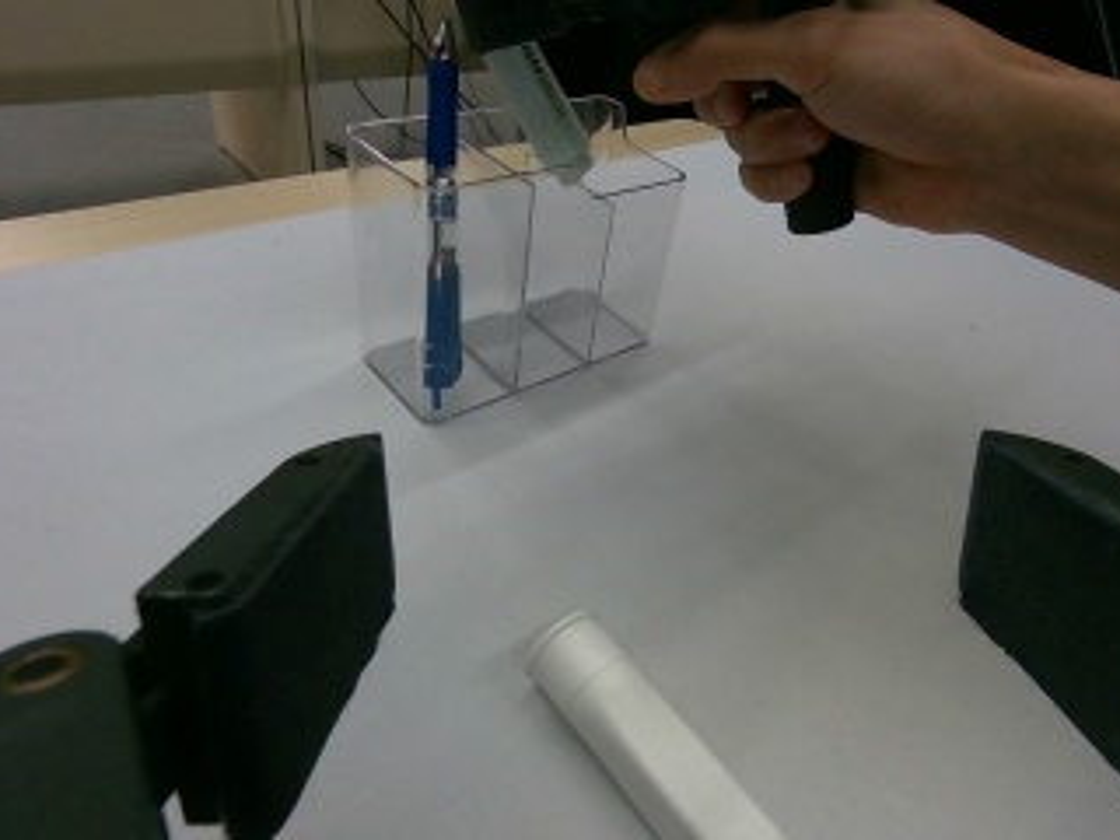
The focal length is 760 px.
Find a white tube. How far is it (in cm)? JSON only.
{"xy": [684, 792], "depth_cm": 18.4}
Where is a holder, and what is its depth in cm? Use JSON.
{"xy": [565, 246], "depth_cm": 29.5}
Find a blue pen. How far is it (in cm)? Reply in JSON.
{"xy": [442, 306], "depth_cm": 27.4}
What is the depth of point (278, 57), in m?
1.505
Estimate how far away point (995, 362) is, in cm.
41.4
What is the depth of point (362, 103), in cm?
204.0
